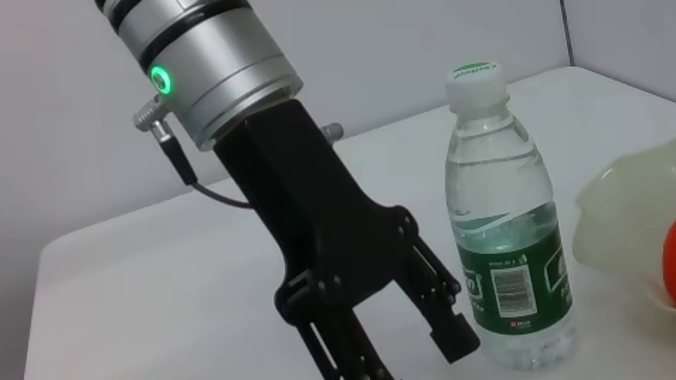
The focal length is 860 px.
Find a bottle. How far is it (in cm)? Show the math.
Position in the image: (502, 213)
Edge pixels: (473, 63), (534, 368)
Size in pixels = √((534 - 473)² + (368 - 63)²) = 311 px
Physical size ≈ 17.9 cm
Distance from the camera = focal length × physical size / size in pixels = 860 × 17.9 / 311 = 49.5 cm
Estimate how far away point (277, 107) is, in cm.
38.9
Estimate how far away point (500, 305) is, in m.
0.479
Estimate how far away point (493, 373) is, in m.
0.500
